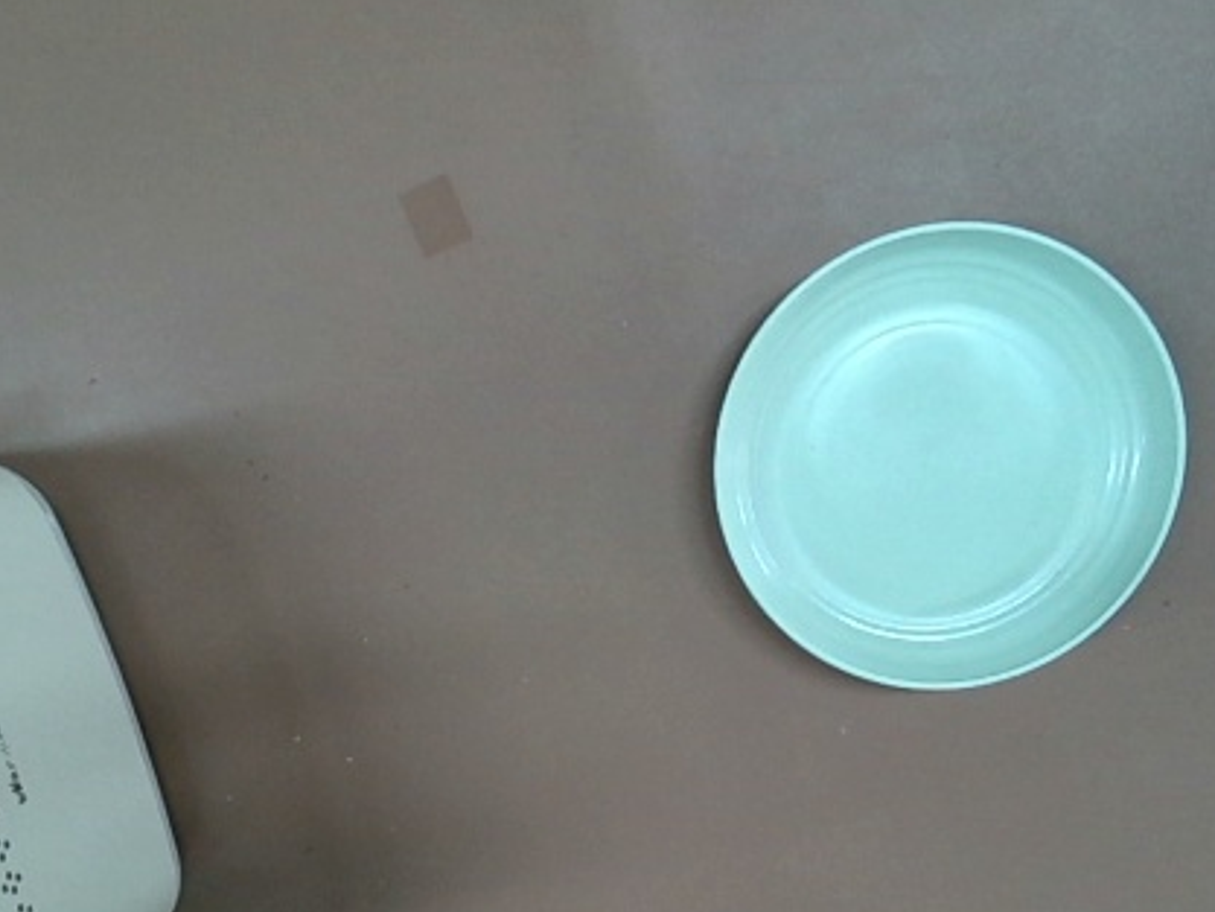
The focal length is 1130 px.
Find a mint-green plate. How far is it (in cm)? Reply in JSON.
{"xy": [948, 470], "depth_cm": 49.9}
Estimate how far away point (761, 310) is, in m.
0.498
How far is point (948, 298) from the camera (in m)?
0.485
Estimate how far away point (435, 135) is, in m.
0.493
